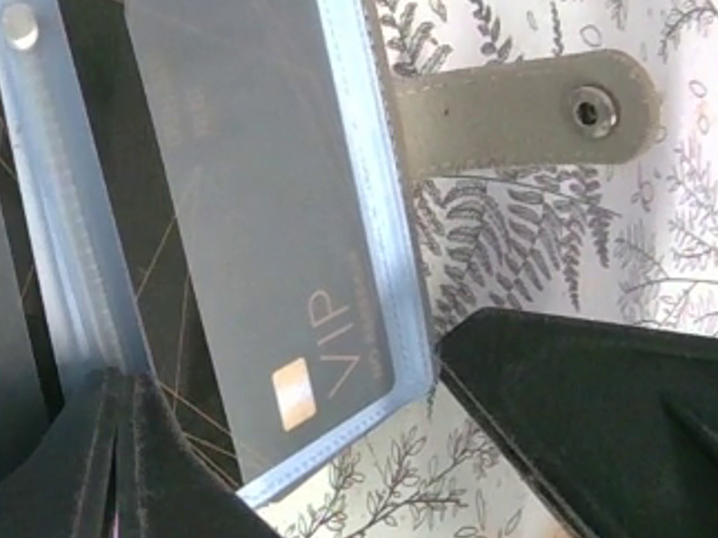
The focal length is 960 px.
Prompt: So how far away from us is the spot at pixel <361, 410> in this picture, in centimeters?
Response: It's 17.1 centimeters away.

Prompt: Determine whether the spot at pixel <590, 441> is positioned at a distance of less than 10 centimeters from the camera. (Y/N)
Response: N

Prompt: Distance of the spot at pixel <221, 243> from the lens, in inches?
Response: The camera is 5.9 inches from the spot at pixel <221, 243>.

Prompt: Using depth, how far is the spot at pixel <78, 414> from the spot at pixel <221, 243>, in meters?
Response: It comes to 0.043 meters.

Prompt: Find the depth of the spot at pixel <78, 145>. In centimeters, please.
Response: Somewhere near 13.4 centimeters.

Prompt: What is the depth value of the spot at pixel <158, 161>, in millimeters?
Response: Looks like 142 millimeters.

